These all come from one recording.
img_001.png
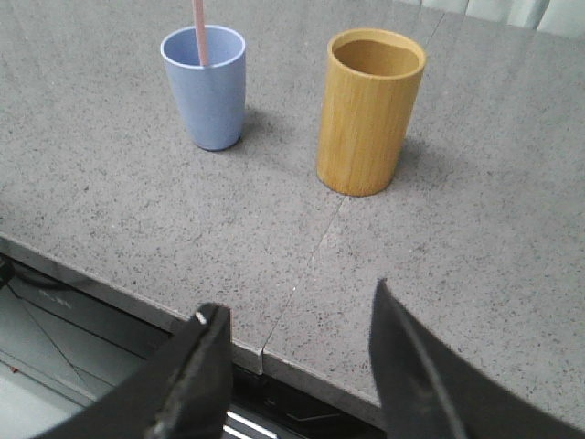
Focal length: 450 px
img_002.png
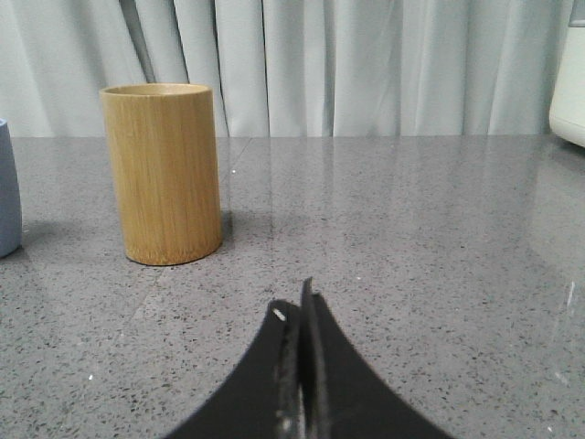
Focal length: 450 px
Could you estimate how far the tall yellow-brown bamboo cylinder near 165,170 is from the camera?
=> 12.8 inches.
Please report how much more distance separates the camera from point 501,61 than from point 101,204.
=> 8.2 inches.
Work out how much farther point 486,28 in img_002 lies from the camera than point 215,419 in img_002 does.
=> 24.3 inches.
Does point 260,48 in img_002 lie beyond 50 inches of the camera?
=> No.
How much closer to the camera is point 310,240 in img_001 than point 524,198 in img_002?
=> 2.7 inches.
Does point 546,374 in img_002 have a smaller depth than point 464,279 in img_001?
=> Yes.
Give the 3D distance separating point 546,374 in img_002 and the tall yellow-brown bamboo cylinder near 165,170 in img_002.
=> 10.4 inches.
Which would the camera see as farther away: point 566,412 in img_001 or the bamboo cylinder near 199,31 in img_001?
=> The bamboo cylinder near 199,31 in img_001.
